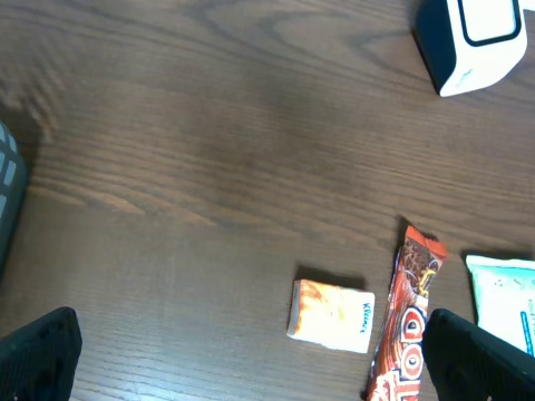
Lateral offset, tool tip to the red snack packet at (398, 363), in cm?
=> Right: 13.7 cm.
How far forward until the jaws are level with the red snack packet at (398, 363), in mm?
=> About 160 mm.
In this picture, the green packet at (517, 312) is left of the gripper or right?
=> Right.
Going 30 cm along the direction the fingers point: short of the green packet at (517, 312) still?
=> No.
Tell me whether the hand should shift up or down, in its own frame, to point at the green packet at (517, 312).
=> Down.
